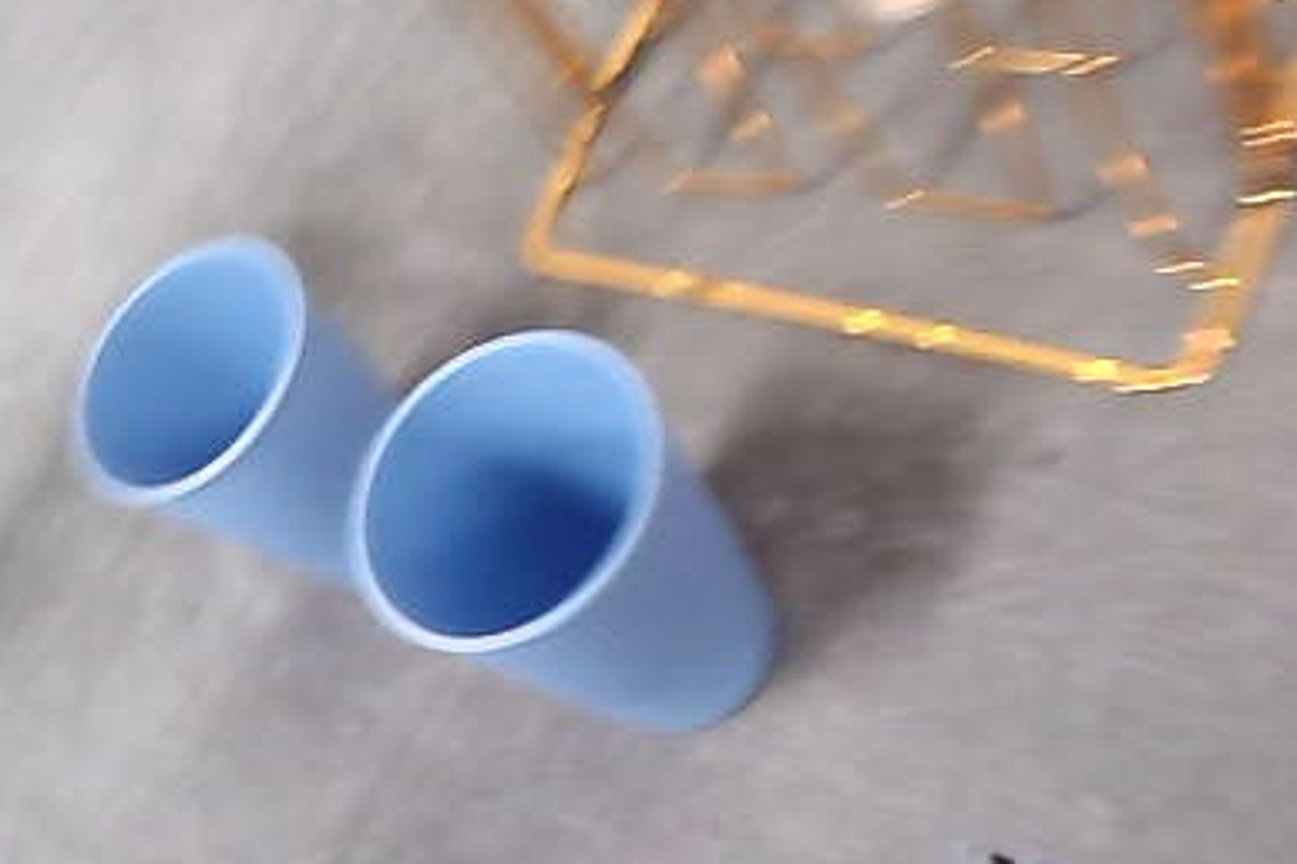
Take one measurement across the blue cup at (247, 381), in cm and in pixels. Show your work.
Actual size: about 7.8 cm
Endpoints: (198, 521), (291, 262)
Size in the image = sqrt((291 - 198)^2 + (521 - 262)^2) = 275 px
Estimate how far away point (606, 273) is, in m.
0.502
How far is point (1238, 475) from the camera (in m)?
0.374
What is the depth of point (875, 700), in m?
0.401
